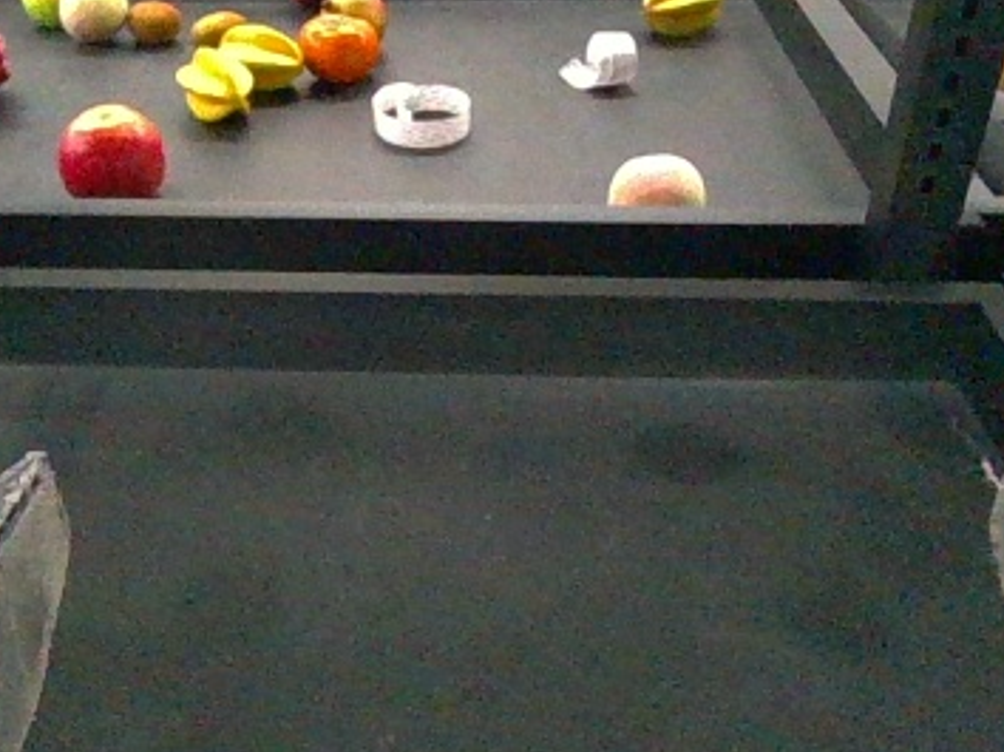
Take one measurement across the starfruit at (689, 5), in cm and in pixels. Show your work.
Physical size ≈ 9.1 cm
Edges: (645, 5), (721, 5)
Apparent size = 721 − 645 = 76 px
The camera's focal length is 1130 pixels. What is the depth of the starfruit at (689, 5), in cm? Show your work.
Distance = focal length × physical size ÷ apparent size = 1130 × 9.1 ÷ 76 = 135.3 cm
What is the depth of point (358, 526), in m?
0.698
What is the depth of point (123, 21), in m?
1.415
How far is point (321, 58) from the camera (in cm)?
124.1
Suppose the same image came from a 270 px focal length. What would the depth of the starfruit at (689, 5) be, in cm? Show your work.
Distance = focal length × physical size ÷ apparent size = 270 × 9.1 ÷ 76 = 32.3 cm
